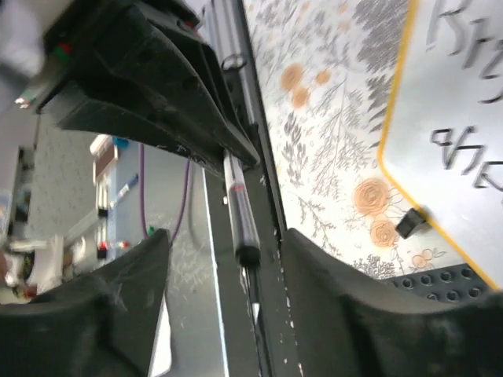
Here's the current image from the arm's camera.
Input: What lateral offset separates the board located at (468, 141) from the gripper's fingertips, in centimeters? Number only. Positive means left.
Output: -15.6
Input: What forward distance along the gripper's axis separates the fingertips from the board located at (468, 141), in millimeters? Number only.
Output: 82
